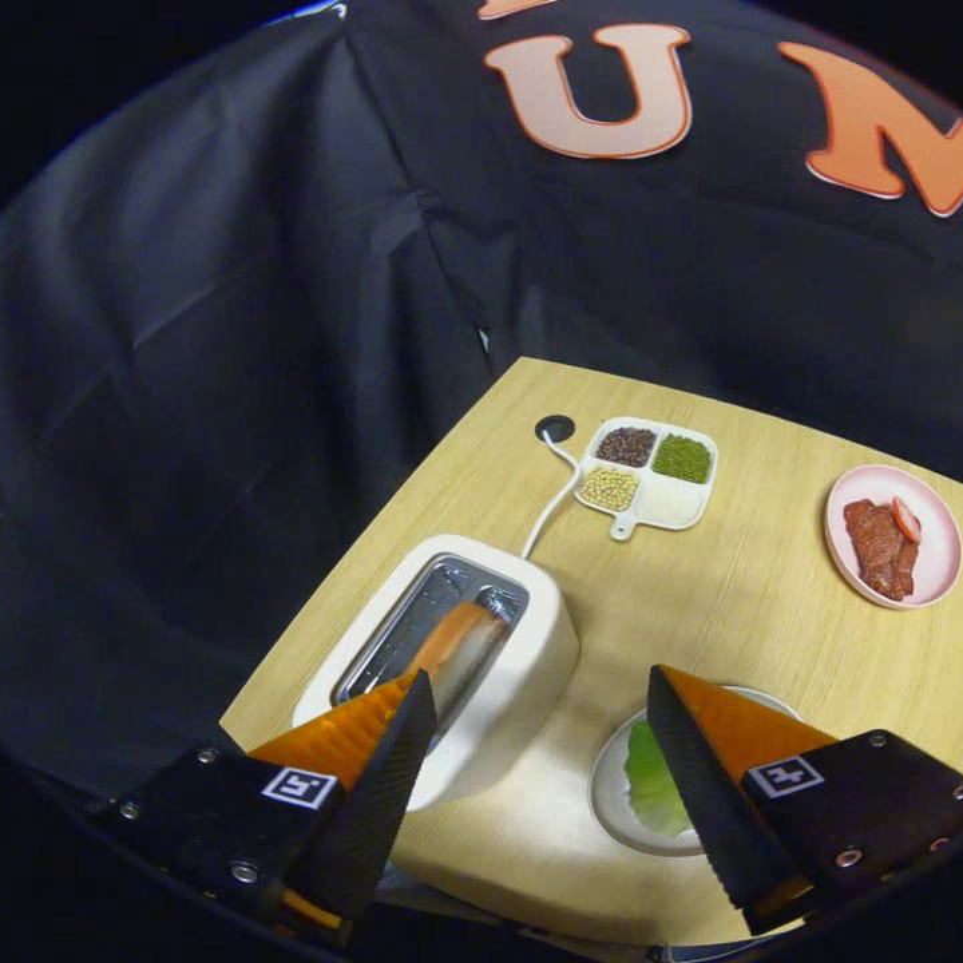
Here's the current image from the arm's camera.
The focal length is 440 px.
**Compared with the spot now at the image centre, does the small white tray at <669, 503> slip out of the picture later or earlier when the camera turns left?**
Earlier

**A puck slides from the small white tray at <669, 503> horizontally toward the left border of the image. Will it go over the image's central vertical line?**
Yes

